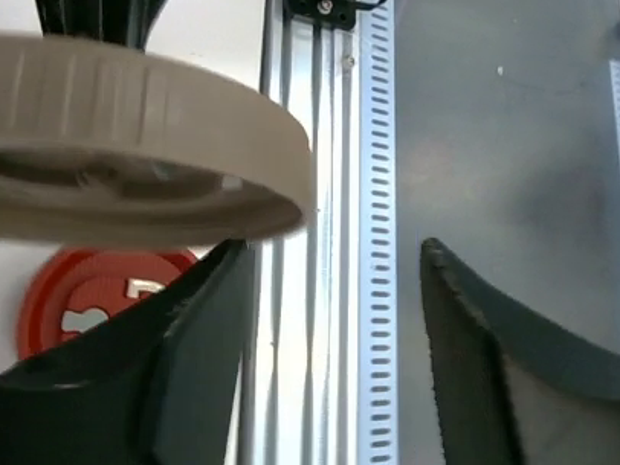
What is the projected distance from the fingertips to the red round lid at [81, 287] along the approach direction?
About 0.086m.

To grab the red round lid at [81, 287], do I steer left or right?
Left.

